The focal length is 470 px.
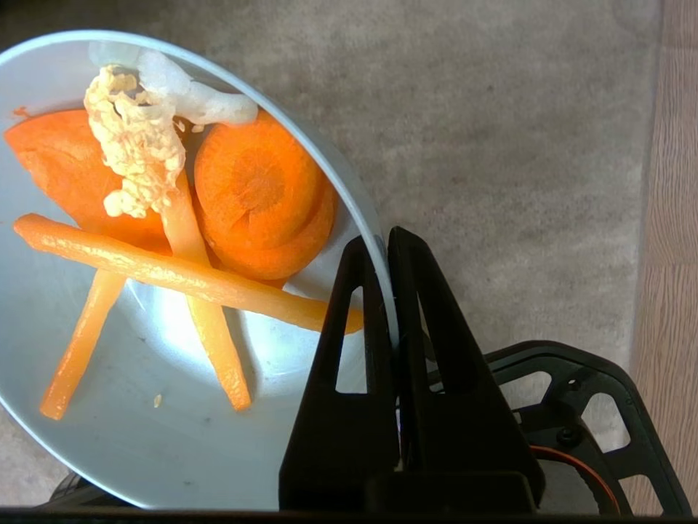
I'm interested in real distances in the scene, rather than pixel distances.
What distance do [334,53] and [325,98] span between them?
0.059 meters

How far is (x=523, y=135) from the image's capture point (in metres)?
0.635

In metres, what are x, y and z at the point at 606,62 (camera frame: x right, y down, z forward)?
(0.331, -0.255, 0.598)

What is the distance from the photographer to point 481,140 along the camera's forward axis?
2.109 ft

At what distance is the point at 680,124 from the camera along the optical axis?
613 mm

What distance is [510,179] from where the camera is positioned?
655 mm

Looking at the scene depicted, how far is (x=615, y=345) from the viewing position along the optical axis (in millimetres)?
711

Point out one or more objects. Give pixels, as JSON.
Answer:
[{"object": "dish", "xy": [113, 427]}, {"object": "scraps", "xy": [258, 190]}]

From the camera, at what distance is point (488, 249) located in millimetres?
689

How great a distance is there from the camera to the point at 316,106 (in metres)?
0.651

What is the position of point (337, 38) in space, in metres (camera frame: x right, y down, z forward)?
(-0.015, -0.297, 0.626)

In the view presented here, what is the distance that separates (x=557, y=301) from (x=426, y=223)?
9.15 inches

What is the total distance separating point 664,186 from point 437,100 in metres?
0.332

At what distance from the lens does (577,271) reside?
0.686m

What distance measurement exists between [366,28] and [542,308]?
0.473 meters
